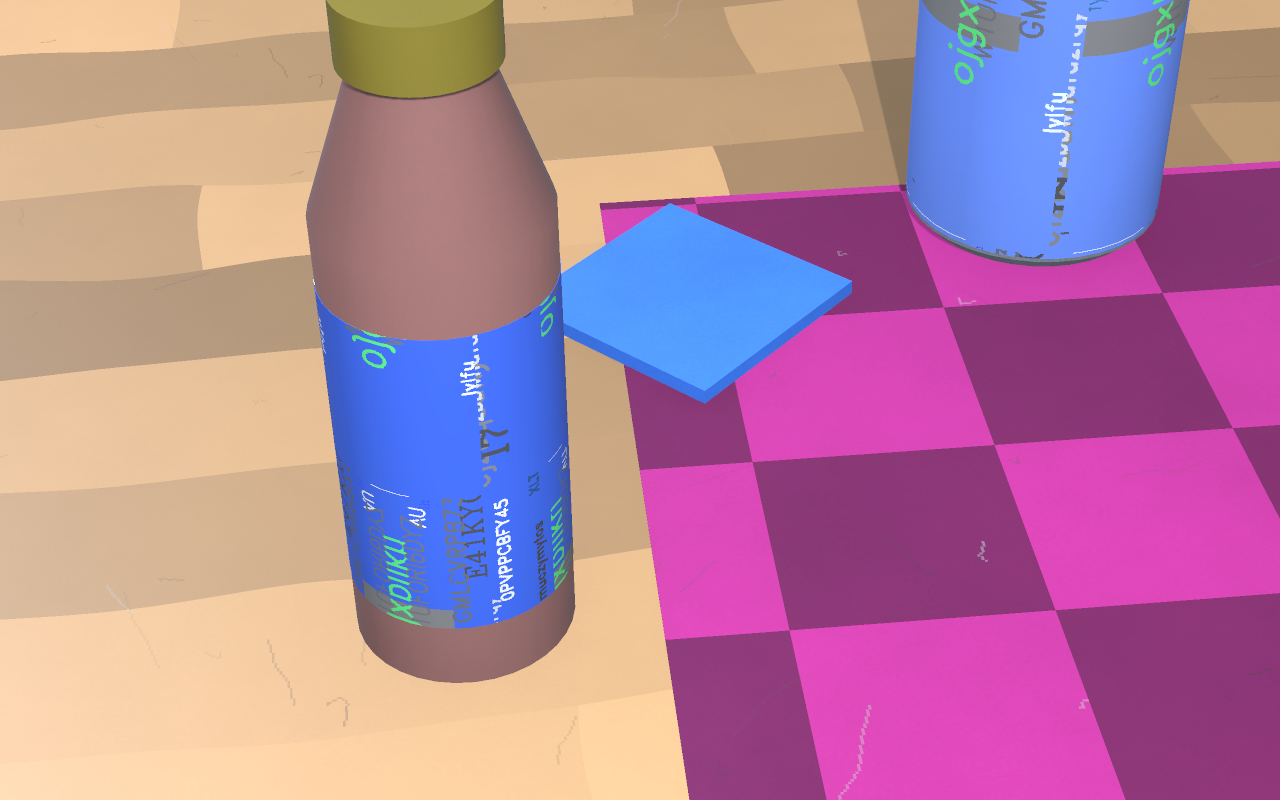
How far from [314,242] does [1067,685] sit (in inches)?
6.81

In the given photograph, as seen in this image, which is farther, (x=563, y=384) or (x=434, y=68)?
(x=563, y=384)

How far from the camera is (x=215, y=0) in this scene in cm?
67.4

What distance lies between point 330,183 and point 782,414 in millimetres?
158

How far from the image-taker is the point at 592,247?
555 millimetres

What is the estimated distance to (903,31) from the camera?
650 mm

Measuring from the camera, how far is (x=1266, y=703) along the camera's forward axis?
419mm

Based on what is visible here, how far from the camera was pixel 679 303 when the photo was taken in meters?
0.53

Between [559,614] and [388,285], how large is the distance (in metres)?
0.09

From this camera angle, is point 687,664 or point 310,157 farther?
point 310,157

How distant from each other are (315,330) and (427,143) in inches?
6.84

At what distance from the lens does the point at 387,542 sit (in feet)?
1.34

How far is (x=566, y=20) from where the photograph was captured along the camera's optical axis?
2.162 ft

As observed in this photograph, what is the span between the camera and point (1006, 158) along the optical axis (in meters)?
0.52

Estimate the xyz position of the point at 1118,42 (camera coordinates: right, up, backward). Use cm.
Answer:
(11.4, 8.5, -50.3)

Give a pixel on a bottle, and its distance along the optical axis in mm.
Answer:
(443, 343), 377 mm

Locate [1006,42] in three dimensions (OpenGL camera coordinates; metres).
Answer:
(0.087, 0.085, -0.506)

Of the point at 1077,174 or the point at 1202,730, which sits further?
the point at 1077,174
